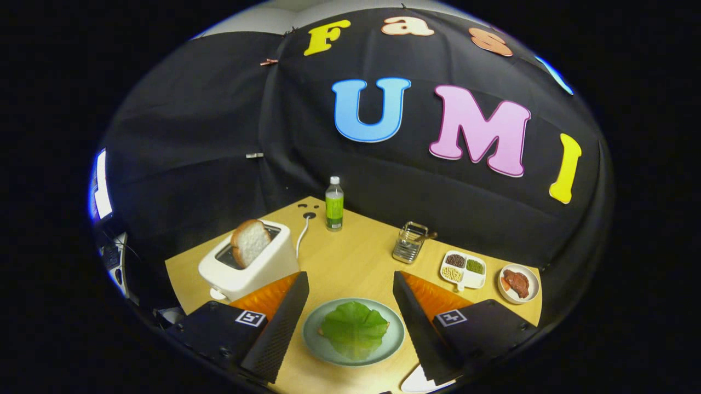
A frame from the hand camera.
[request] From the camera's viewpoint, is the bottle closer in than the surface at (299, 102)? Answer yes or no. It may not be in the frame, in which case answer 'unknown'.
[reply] Yes.
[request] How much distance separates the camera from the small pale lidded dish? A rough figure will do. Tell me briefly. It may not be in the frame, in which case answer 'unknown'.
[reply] unknown
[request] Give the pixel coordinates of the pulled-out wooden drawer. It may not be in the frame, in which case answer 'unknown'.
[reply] unknown
